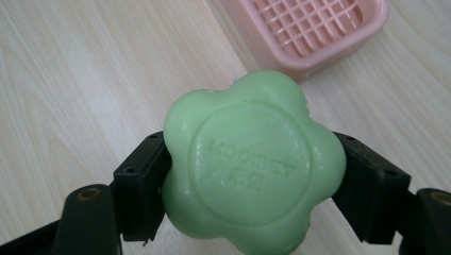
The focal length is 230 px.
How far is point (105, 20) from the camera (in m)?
0.184
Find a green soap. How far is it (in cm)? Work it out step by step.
Position in the image: (259, 159)
Edges: (174, 161), (345, 164)
Span in the image = √((345 - 174)² + (164 - 161)²) = 171 px
Physical span ≈ 5.6 cm
Distance = focal length × physical span / span in the image = 230 × 5.6 / 171 = 7.5 cm
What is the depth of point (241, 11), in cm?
15.6
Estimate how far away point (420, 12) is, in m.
0.180
